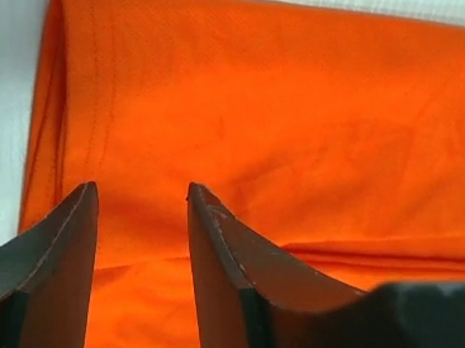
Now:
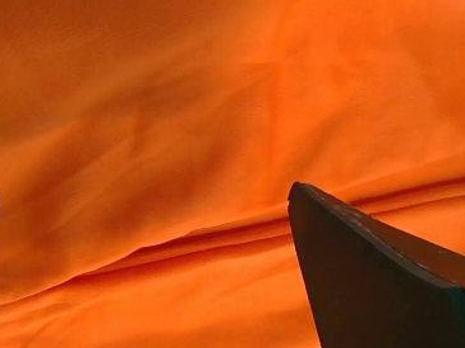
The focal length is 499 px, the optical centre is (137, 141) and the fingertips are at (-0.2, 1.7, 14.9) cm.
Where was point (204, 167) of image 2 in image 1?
[353, 191]
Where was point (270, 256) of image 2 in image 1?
[364, 280]
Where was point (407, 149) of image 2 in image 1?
out of view
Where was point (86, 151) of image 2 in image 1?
[284, 156]
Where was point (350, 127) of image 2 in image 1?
[450, 189]
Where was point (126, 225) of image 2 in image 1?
[293, 220]
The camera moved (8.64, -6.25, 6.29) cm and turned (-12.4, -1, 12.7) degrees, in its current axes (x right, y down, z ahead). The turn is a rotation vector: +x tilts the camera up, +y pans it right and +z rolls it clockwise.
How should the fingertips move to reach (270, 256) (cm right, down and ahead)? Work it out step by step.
Match in image 1: (364, 280)
Lens distortion: small
Without the rotation = (364, 280) rotated by (12.4, 1, -12.7) degrees = (382, 117)
Parallax in y = 117 − 256 = -139 px
Pixels from centre = 117 − 141 = -24 px
Depth = (focal length × move down − pixels from centre × move ahead) / parallax = (499 × (-6.25) − (-24) × 6.29) / (-139) = (-3118.75 − (-150.96)) / (-139) = -2967.79 / (-139) = 21.4 cm
Right of the camera = (x − centre x) × depth / focal length = (270 − 137) × 21.4 / 499 = 5.7 cm
Down from the camera = (y − centre y) × depth / focal length = (256 − 141) × 21.4 / 499 = 4.9 cm
Offset = (right, down, depth) − fingertips = (5.7, 4.9, 21.4) − (-0.2, 1.7, 14.9) = (5.9, 3.2, 6.5) cm
Between the fingers? no
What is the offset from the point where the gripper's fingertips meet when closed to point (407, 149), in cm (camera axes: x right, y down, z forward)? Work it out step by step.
Match in image 1: out of view, so can't triangulate
Depth ≈ 19.6 cm
Right of the camera ≈ 10.8 cm
Down from the camera ≈ 0.3 cm
Offset = (right, down, depth) − fingertips = (10.8, 0.3, 19.6) − (-0.2, 1.7, 14.9) = (11.0, -1.4, 4.7) cm
Between the fingers? no
